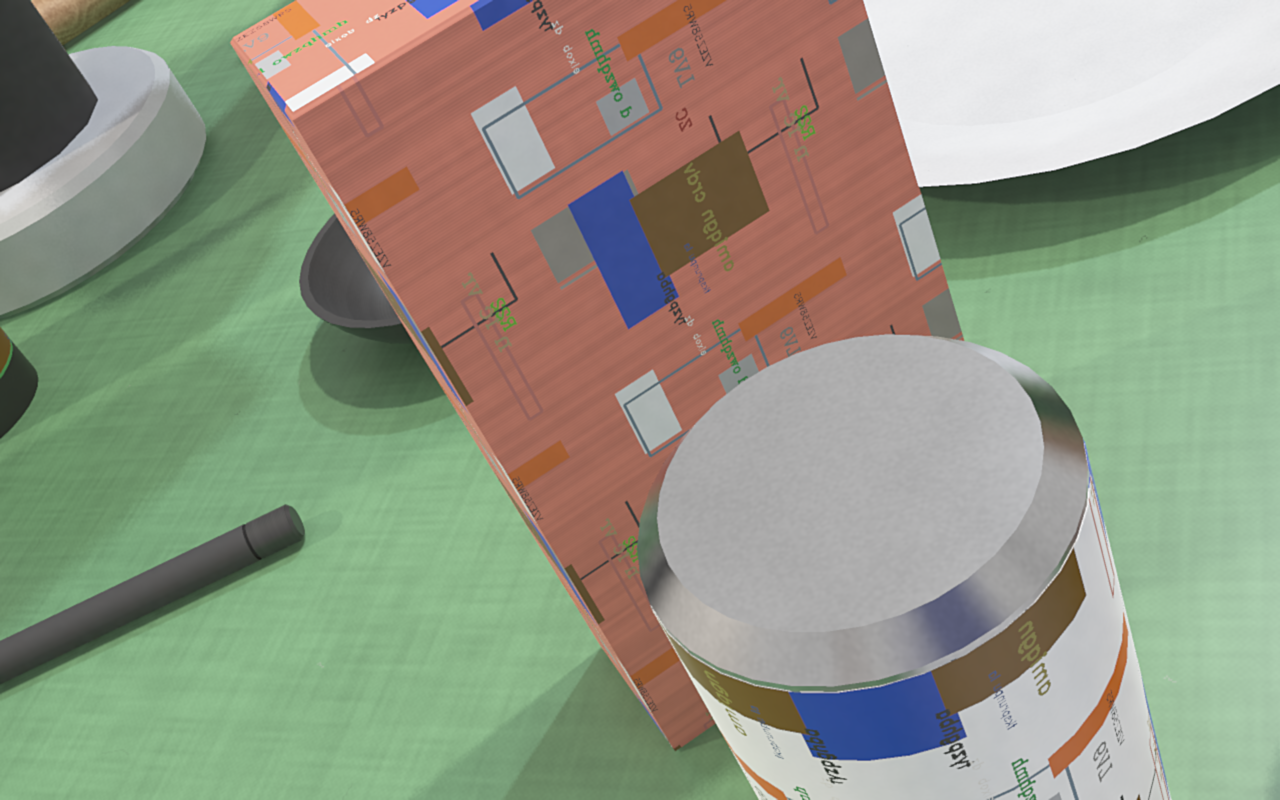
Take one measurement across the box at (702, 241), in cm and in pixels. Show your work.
Actual size ~ 9.2 cm
Edges: (449, 397), (899, 121)
Size in the image = sqrt((899 - 449)**2 + (397 - 121)**2) = 528 px
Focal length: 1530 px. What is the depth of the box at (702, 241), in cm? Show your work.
Depth = focal length * actual size / size in the image = 1530 * 9.2 / 528 = 26.7 cm
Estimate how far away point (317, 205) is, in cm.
54.9
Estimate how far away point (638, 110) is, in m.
0.243
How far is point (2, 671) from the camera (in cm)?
41.2
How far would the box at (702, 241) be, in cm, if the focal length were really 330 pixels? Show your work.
Depth = focal length * actual size / size in the image = 330 * 9.2 / 528 = 5.7 cm
